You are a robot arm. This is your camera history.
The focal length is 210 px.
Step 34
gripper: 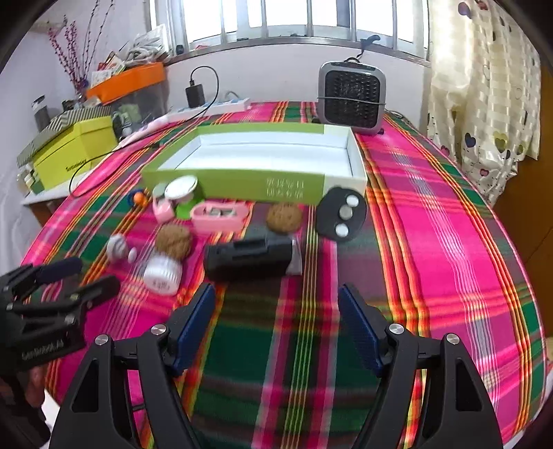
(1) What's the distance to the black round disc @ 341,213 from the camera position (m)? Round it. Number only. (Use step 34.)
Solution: 0.16
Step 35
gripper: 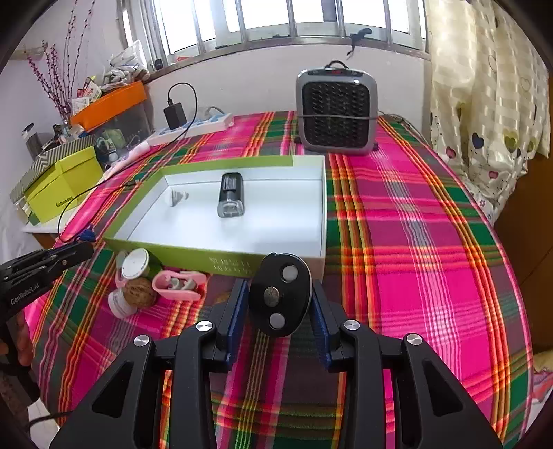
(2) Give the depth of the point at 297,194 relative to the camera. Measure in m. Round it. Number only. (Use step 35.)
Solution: 0.24
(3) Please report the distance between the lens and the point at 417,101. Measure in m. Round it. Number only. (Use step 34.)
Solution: 0.50
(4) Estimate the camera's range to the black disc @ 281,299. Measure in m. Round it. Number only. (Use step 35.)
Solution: 0.11
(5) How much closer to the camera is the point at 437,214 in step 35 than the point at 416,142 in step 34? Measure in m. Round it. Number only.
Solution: 0.13
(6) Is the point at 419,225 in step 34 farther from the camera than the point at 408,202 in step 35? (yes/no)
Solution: no
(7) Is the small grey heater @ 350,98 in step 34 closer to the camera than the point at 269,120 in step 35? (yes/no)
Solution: yes
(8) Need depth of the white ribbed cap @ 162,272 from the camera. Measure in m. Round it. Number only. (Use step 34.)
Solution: 0.12
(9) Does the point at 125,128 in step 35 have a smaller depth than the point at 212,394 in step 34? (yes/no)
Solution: no
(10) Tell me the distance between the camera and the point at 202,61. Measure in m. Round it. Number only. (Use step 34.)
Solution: 0.51
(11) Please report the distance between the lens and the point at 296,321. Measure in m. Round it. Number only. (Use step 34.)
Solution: 0.12
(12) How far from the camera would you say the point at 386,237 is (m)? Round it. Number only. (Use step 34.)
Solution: 0.17
